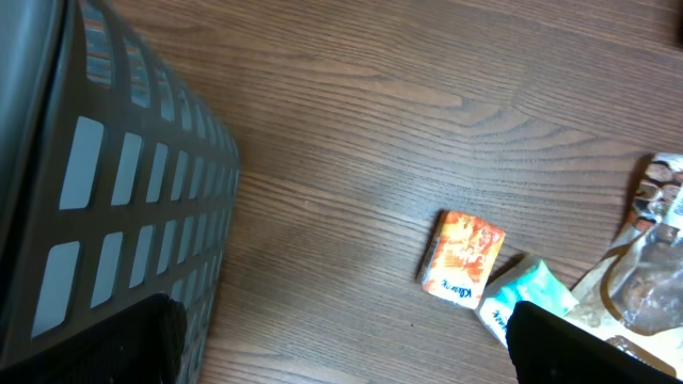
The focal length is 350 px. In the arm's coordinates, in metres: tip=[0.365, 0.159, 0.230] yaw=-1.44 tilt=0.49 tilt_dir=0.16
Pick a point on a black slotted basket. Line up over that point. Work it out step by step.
Black slotted basket: at (120, 188)
Where the gripper would land: (346, 236)
Error right in the picture ~ -0.076 m
Error up in the picture ~ 0.035 m
Picture right, in the arm's axes = (cos(yaw), sin(yaw)) = (cos(-1.44), sin(-1.44)) = (0.130, -0.991)
Picture up, in the arm's axes = (-sin(yaw), cos(yaw)) = (0.991, 0.130)
Move = error right * picture right + error up * picture up = -0.076 * (0.130, -0.991) + 0.035 * (0.991, 0.130) = (0.025, 0.080) m
Target = tip + move = (0.365, 0.159) + (0.025, 0.080) = (0.390, 0.239) m
Length of the move = sqrt(0.025**2 + 0.080**2) = 0.084 m
Lined up already (within 0.02 m)? 0.084 >= 0.02, so no
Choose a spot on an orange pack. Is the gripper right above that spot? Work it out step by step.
Orange pack: at (463, 251)
Where the gripper would land: (346, 236)
Error right in the picture ~ 0.104 m
Error up in the picture ~ -0.011 m
Picture right, in the arm's axes = (cos(yaw), sin(yaw)) = (cos(-1.44), sin(-1.44)) = (0.130, -0.991)
Picture up, in the arm's axes = (-sin(yaw), cos(yaw)) = (0.991, 0.130)
Move = error right * picture right + error up * picture up = 0.104 * (0.130, -0.991) + (-0.011) * (0.991, 0.130) = (0.003, -0.104) m
Target = tip + move = (0.365, 0.159) + (0.003, -0.104) = (0.368, 0.055) m
Length of the move = sqrt(0.003**2 + (-0.104)**2) = 0.104 m
Lined up (within 0.02 m)? 0.104 >= 0.02, so no
